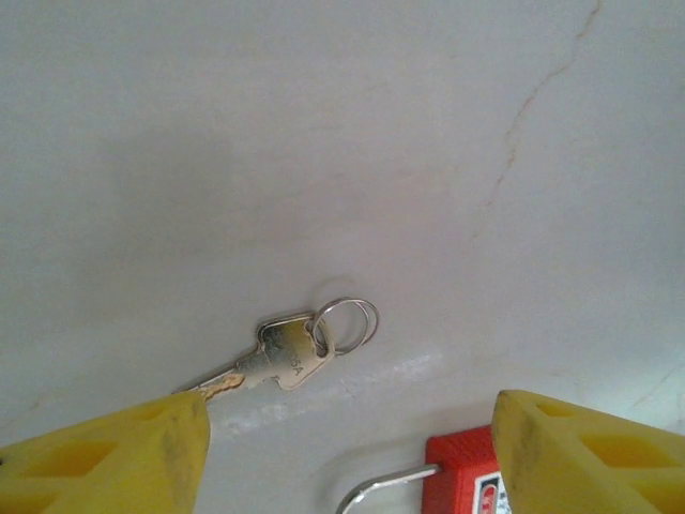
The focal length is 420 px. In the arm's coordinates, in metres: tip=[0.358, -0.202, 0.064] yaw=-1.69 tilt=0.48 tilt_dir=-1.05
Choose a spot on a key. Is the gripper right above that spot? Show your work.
Key: pixel (287, 354)
Going straight down, the gripper lands at: (296, 346)
Gap right in the picture ≈ -0.003 m
Gap up in the picture ≈ -0.002 m
Picture right, in the arm's axes = (cos(yaw), sin(yaw)) = (cos(-1.69), sin(-1.69)) = (-0.119, -0.993)
Picture up, in the arm's axes = (-sin(yaw), cos(yaw)) = (0.993, -0.119)
Move = gap right × picture right + gap up × picture up = -0.003 × (-0.119, -0.993) + (-0.002) × (0.993, -0.119) = (-0.002, 0.003) m
Target = tip + move = (0.358, -0.202) + (-0.002, 0.003) = (0.356, -0.199) m
Length of the move = √((-0.002)² + 0.003²) = 0.004 m
Lined up (within 0.02 m)? 0.004 < 0.02, so yes
